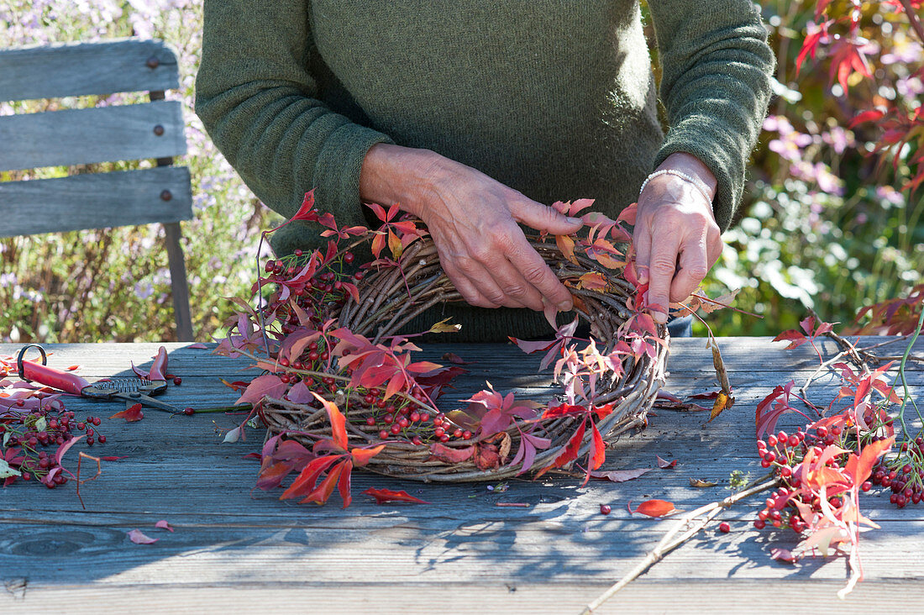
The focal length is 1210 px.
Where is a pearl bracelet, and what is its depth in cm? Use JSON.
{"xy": [681, 176], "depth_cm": 99.8}
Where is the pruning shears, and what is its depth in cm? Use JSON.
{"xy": [95, 388], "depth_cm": 106.3}
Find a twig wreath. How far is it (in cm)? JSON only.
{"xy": [395, 396], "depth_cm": 88.3}
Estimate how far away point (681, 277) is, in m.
0.94
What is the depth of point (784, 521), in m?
0.83
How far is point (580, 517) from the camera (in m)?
0.85
